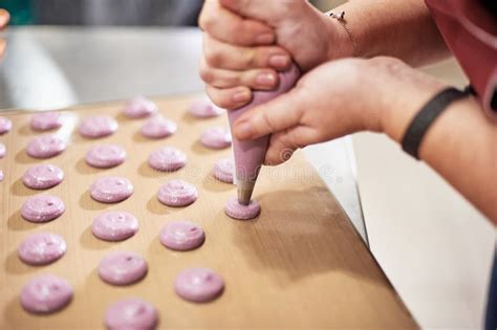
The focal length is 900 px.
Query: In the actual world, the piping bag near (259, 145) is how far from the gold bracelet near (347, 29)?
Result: ~127 millimeters
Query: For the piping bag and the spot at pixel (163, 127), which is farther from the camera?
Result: The spot at pixel (163, 127)
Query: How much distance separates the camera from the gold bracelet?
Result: ~707 millimeters
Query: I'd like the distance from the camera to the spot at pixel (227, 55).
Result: ~619 millimeters
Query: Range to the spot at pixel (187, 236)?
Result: ~667 millimeters
